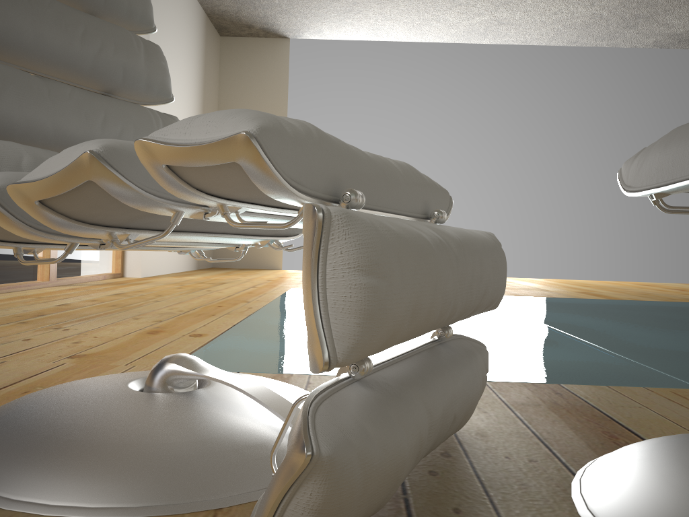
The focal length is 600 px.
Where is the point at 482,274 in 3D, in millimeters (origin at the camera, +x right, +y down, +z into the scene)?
(164, 41, 709)

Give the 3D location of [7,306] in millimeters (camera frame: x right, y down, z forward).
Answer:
(-1272, 249, 2249)

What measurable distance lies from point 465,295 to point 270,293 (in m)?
2.63

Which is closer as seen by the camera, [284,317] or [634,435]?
[634,435]

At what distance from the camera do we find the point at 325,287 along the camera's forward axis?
43cm

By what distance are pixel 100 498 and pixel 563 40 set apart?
254 inches

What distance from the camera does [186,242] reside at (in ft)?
2.79

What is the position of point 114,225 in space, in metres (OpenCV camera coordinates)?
(-0.25, -0.02, 0.65)

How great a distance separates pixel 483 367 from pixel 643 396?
0.49 meters

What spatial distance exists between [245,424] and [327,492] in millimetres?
306

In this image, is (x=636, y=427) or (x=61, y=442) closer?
(x=61, y=442)

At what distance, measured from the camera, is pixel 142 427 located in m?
0.69

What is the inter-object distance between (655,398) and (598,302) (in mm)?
2389

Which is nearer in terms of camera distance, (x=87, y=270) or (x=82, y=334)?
(x=82, y=334)

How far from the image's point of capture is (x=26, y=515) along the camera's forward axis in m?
0.57

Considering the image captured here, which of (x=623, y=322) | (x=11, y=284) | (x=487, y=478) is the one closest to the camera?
(x=487, y=478)

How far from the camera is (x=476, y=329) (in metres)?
2.04

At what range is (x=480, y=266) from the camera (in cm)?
71

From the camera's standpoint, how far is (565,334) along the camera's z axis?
1.98m

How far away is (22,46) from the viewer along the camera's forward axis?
916mm

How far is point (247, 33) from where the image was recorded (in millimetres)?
6200

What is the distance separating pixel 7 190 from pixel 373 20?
5.59 m

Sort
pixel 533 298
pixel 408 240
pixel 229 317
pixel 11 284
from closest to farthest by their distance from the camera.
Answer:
pixel 408 240
pixel 229 317
pixel 11 284
pixel 533 298
